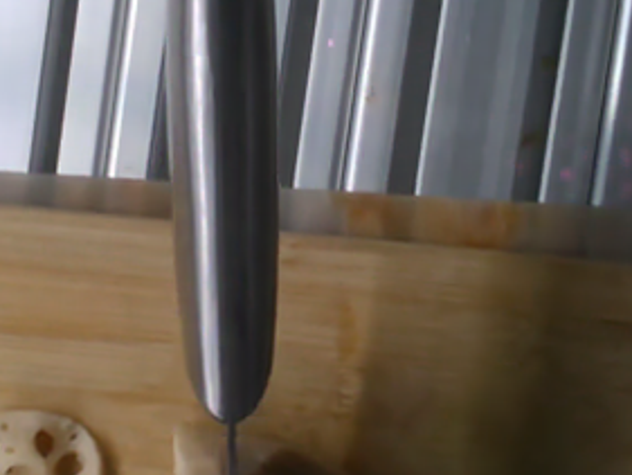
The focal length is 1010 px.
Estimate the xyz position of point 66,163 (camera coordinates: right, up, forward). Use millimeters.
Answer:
(-84, 25, 338)

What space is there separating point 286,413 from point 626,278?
0.368 ft

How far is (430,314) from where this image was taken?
31.7 centimetres

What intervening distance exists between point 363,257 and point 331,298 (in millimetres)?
16

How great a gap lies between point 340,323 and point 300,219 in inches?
1.54

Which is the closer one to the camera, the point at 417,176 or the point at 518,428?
the point at 518,428

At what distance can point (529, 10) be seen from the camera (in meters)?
0.34

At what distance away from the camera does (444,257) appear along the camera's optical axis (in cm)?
31.9

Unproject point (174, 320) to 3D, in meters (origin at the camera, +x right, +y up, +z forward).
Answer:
(-0.045, -0.026, 0.317)

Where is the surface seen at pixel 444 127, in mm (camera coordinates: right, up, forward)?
(42, 36, 338)

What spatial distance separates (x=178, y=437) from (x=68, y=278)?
66 mm

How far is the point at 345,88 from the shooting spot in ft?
1.11

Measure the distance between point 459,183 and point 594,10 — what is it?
2.76 inches

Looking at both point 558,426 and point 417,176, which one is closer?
point 558,426

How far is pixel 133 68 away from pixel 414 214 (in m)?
0.11

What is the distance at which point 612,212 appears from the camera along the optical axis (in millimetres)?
334

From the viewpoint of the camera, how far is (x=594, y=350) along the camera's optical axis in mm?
317

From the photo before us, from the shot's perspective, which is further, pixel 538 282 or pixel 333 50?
pixel 333 50

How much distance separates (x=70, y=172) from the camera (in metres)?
0.34

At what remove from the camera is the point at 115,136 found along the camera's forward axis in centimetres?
33.8

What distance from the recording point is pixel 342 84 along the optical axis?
0.34 meters
